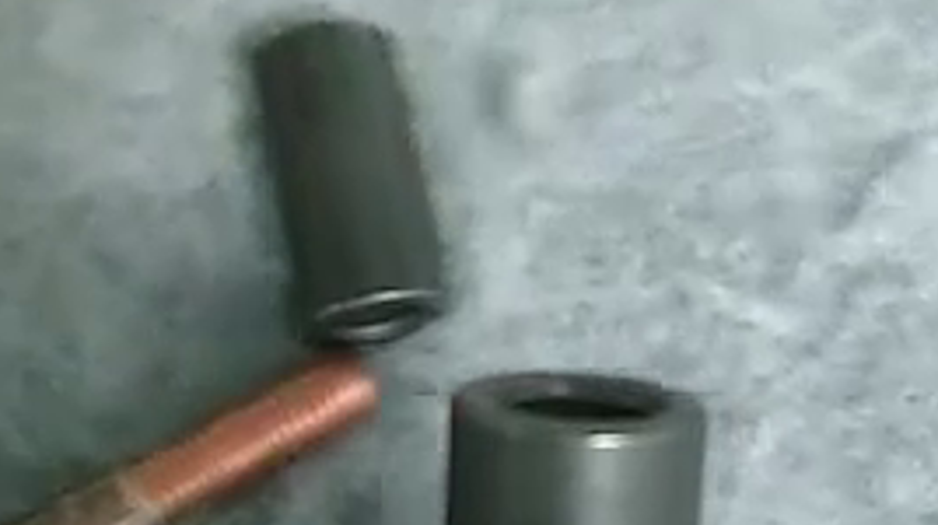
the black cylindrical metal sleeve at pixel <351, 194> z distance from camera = 17.6 centimeters
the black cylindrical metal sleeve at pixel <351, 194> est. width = 1.7 centimeters
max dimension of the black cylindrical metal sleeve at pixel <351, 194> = 3.7 centimeters
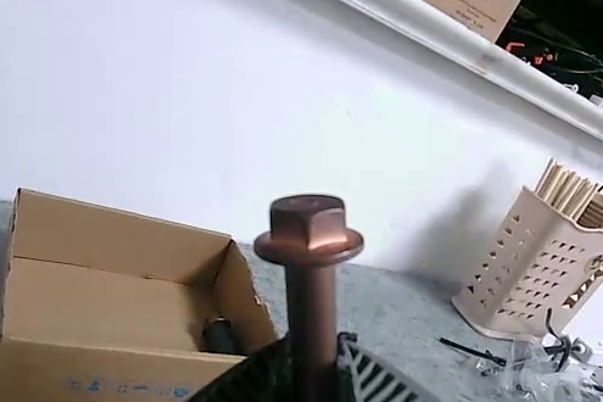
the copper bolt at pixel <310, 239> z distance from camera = 9.9 centimeters
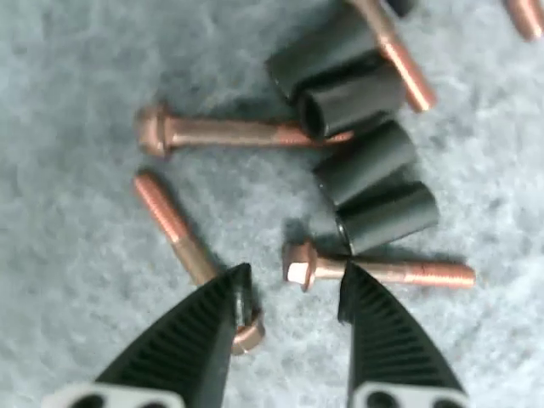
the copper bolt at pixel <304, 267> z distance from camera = 13.4 centimeters
